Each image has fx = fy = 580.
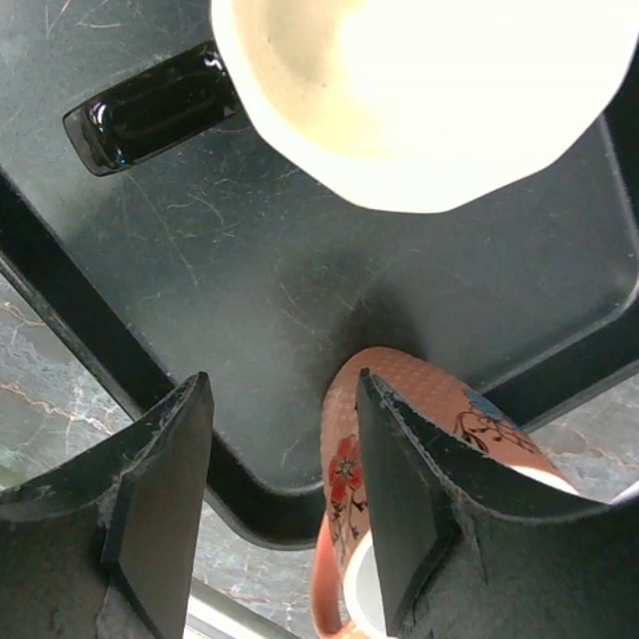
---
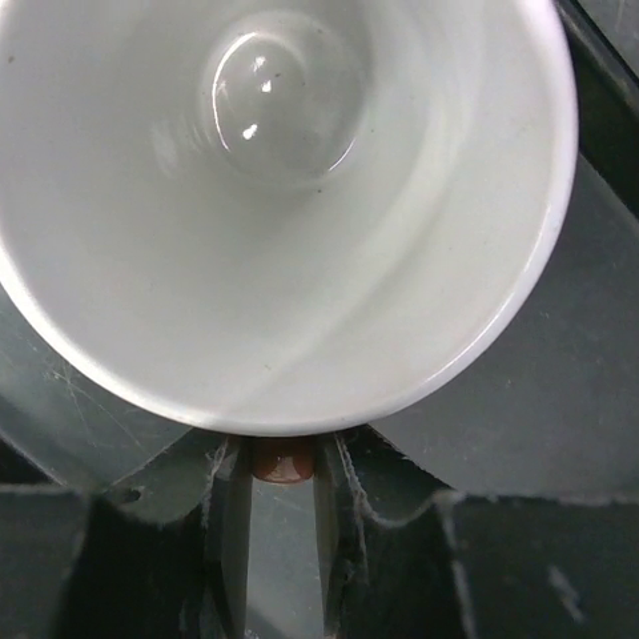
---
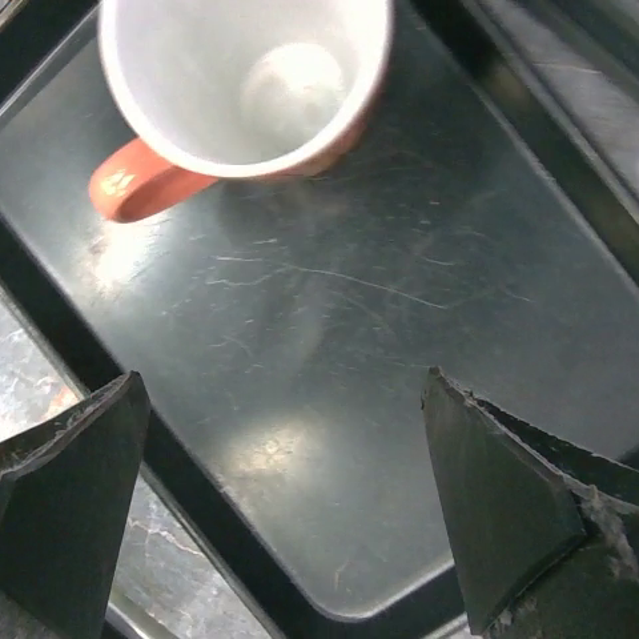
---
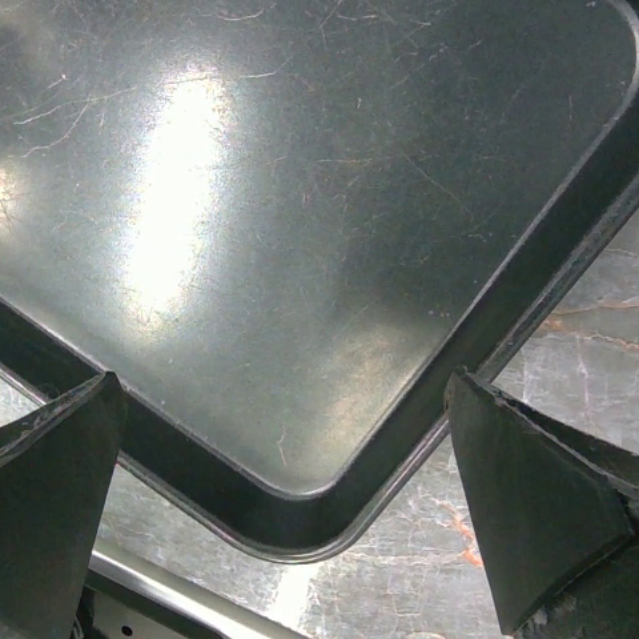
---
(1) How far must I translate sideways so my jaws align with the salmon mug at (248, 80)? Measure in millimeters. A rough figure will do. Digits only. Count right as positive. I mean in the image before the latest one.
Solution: -18
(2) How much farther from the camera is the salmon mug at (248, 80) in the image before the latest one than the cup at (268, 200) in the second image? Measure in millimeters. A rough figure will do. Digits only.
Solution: 103
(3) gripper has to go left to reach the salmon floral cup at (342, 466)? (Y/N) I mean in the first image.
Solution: N
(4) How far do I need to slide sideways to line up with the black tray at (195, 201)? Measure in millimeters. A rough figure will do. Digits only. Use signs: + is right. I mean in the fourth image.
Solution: -34
